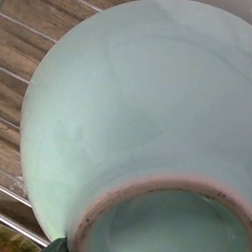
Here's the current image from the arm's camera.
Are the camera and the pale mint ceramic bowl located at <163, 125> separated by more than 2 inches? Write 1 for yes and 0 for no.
1
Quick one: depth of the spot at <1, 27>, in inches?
That's 9.8 inches.
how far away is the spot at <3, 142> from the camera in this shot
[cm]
About 24.7 centimetres.
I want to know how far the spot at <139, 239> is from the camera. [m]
Around 0.090 metres.
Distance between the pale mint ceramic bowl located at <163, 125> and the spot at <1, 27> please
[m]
About 0.207 metres apart.
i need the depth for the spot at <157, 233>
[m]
Maybe 0.088 metres.
